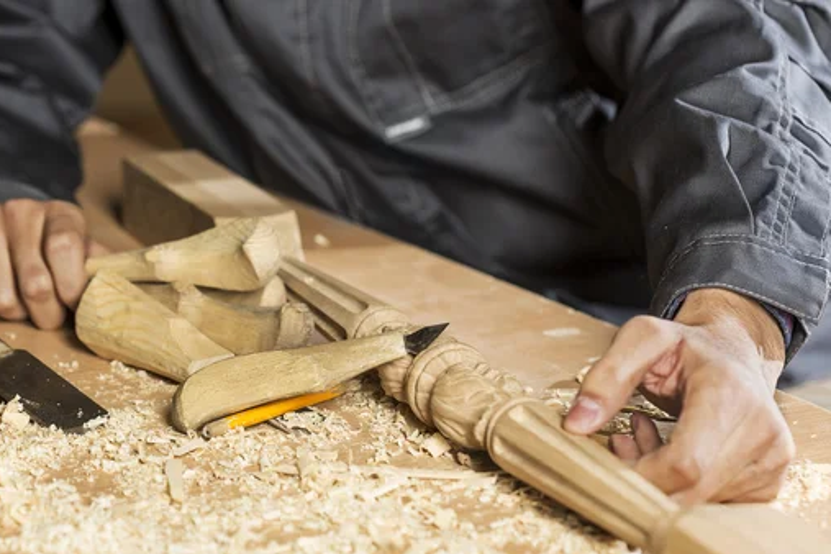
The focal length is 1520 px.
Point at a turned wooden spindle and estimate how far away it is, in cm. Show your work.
Location: (548, 454)
Edges: (436, 382), (659, 523)
Size in pixels = √((659 − 436)² + (523 − 382)²) = 264 px
Actual size ≈ 13.6 cm
Distance = focal length × actual size / size in pixels = 1520 × 13.6 / 264 = 78.3 cm
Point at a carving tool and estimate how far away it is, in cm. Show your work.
Location: (287, 376)
Edges: (172, 405), (445, 326)
Size in pixels = √((445 − 172)² + (405 − 326)²) = 284 px
Actual size ≈ 16.3 cm
Distance = focal length × actual size / size in pixels = 1520 × 16.3 / 284 = 87.2 cm
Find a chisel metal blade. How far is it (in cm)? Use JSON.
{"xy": [5, 358], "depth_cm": 96.4}
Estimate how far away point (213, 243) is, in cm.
102.8
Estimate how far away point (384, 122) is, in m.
1.326
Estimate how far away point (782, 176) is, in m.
0.943
